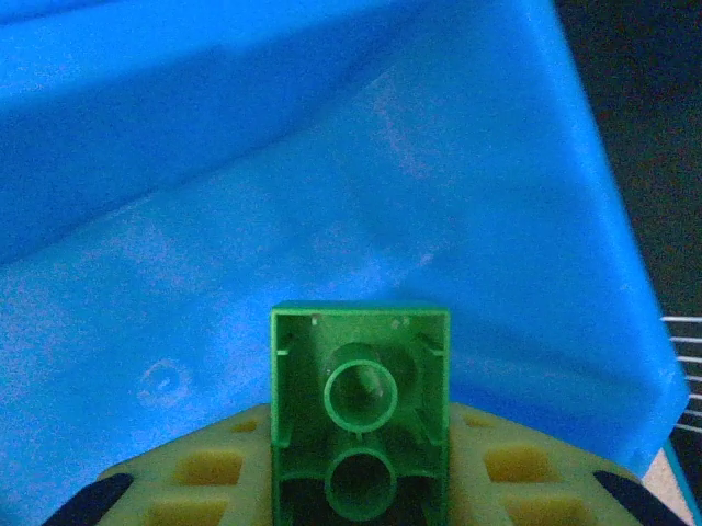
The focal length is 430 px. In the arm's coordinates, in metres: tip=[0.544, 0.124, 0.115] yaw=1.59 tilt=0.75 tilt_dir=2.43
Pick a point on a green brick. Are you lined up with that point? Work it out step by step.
Green brick: at (360, 412)
Going straight down, the gripper lands at: (234, 367)
Offset right in the picture ≈ -0.009 m (measured parallel to the ground, though from here the point appears right of the landing spot)
Offset up in the picture ≈ 0.007 m (measured parallel to the ground, though from here the point appears below the landing spot)
Picture right, in the arm's axes = (cos(yaw), sin(yaw)) = (cos(1.59), sin(1.59)) = (-0.019, 1.000)
Picture up, in the arm's axes = (-sin(yaw), cos(yaw)) = (-1.000, -0.019)
Move = offset right · picture right + offset up · picture up = -0.009 · (-0.019, 1.000) + 0.007 · (-1.000, -0.019) = (-0.007, -0.009) m
Goal = tip + move = (0.544, 0.124) + (-0.007, -0.009) = (0.537, 0.115) m
Length of the move = √((-0.007)² + (-0.009)²) = 0.011 m
Lined up (within 0.02 m)? 0.011 < 0.02, so yes
